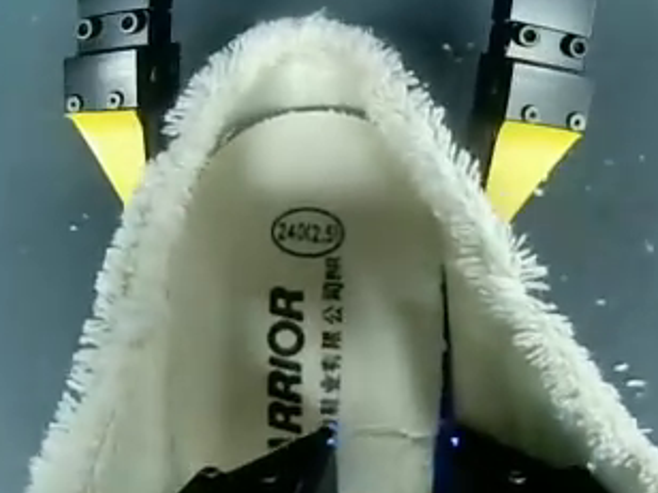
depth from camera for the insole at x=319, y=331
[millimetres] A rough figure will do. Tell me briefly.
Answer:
Close to 110mm.
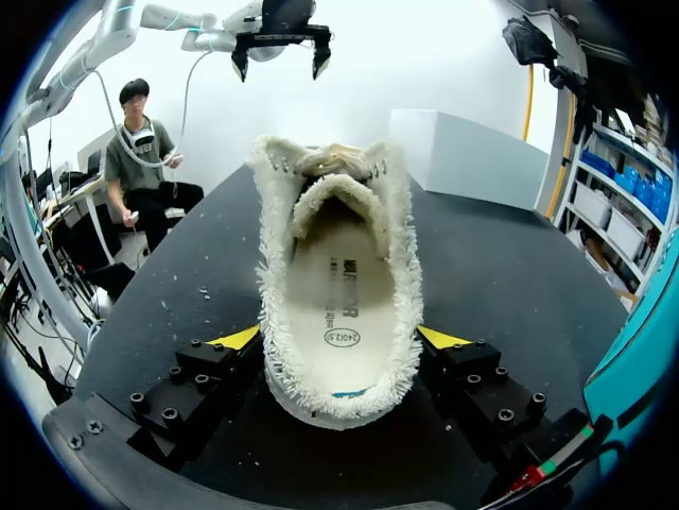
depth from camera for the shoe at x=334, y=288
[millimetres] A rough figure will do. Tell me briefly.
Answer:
Close to 135mm.
